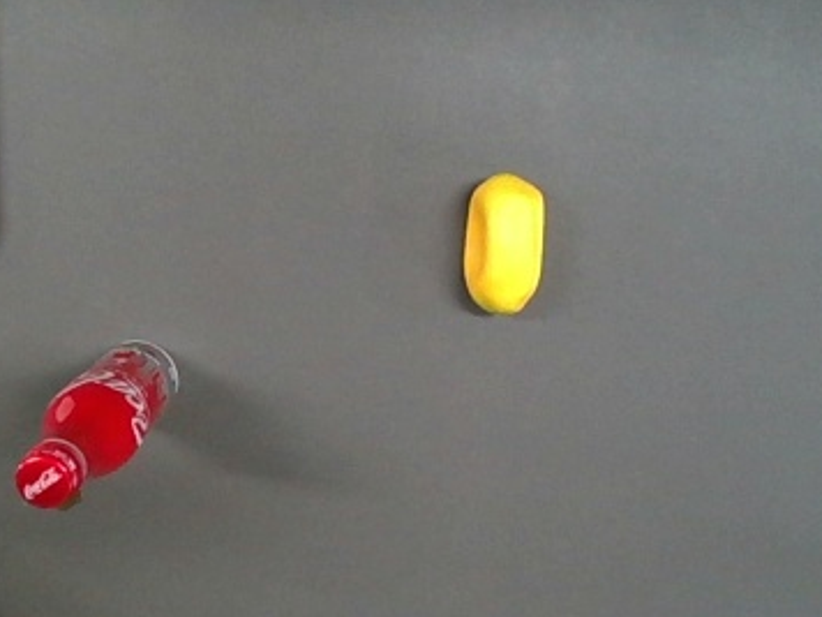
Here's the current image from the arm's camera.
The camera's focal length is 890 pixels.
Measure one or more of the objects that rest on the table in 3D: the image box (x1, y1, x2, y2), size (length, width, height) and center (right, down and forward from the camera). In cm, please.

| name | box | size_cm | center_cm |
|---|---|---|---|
| red soda bottle | [14, 342, 178, 508] | [4.7, 4.4, 18.4] | [-16.5, 5.3, 47.6] |
| yellow plastic object | [464, 173, 547, 314] | [7.8, 4.1, 4.8] | [5.4, -3.9, 54.8] |

